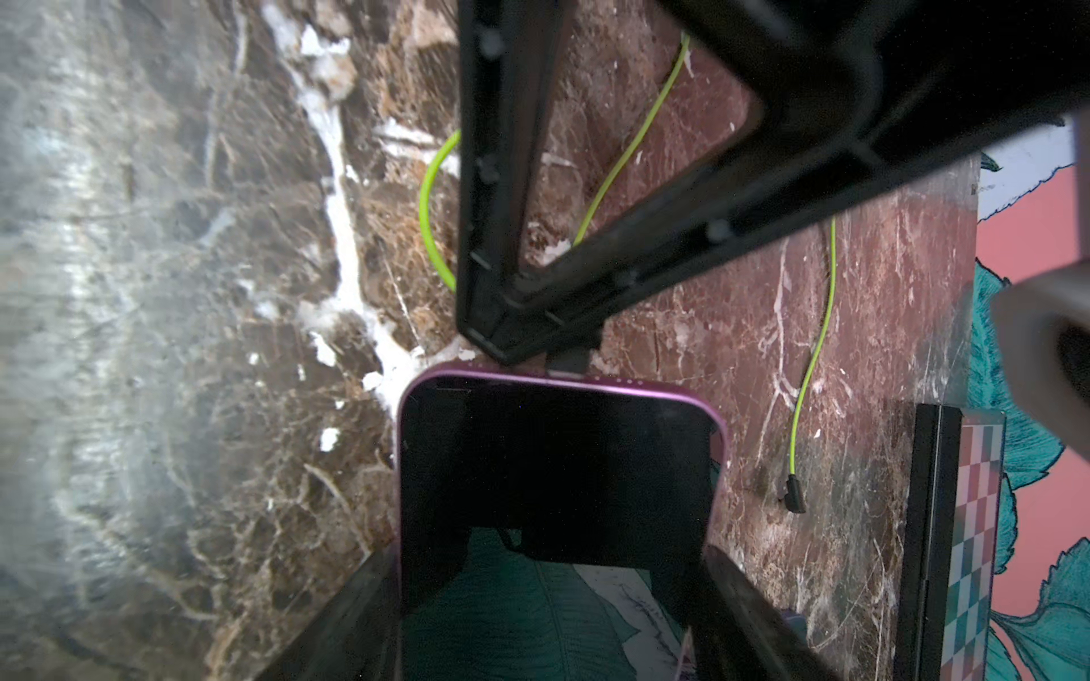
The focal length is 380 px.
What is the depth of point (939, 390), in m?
0.375
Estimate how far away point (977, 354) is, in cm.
43.5
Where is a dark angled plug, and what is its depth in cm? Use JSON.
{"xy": [792, 500], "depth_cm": 22.2}
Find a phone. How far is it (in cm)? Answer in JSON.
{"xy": [539, 523], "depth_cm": 8.3}
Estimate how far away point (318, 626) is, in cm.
6.7
